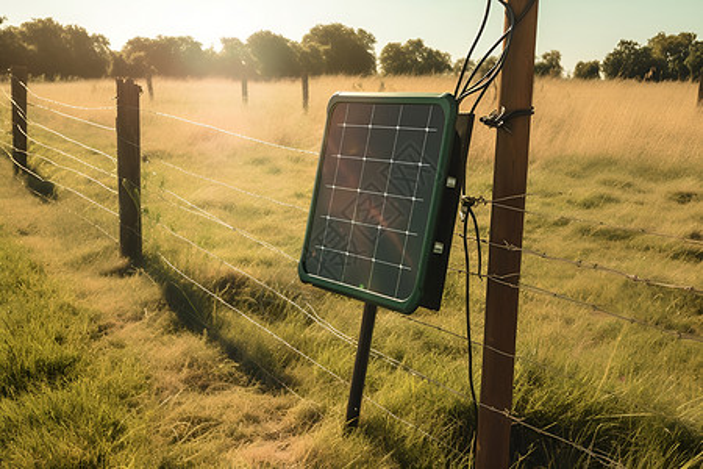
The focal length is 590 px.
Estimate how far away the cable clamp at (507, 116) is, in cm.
183.7
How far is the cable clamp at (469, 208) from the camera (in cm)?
204.3
